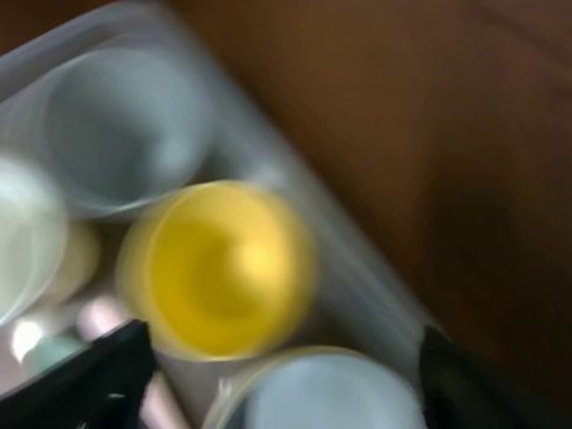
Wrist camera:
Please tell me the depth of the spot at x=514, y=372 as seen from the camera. Around 27.1 cm.
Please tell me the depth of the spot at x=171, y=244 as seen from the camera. Around 17.4 cm.
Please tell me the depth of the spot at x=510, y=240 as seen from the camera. Around 28.7 cm.
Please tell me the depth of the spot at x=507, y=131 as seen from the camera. Around 30.3 cm.
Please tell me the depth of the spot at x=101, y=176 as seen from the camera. Around 19.0 cm.
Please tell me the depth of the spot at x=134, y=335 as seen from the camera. Around 8.5 cm.
